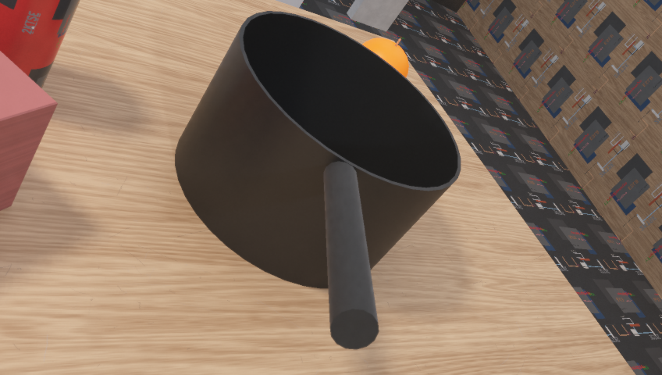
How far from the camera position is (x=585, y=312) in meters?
0.763

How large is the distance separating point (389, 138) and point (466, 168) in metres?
0.243

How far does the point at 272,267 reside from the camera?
52.1 centimetres

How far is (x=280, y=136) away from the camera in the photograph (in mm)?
469

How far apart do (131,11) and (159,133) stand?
0.177m

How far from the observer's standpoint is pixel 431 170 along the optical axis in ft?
1.964

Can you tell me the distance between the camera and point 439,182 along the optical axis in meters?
0.572

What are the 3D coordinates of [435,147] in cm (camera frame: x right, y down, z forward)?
(8.9, -3.4, 60.5)

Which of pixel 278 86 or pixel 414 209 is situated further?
pixel 278 86

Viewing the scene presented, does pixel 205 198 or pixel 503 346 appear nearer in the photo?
pixel 205 198

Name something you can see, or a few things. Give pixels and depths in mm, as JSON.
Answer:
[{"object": "pot", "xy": [287, 169], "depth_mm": 476}]

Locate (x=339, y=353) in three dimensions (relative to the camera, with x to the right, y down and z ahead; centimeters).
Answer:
(0.6, 11.7, 50.6)

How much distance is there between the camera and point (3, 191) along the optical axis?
41.5cm

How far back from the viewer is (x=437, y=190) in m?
0.508

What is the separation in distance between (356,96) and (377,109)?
23 mm

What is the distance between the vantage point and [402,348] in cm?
54.9

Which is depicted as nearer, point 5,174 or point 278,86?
point 5,174

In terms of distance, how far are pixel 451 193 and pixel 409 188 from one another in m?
0.314
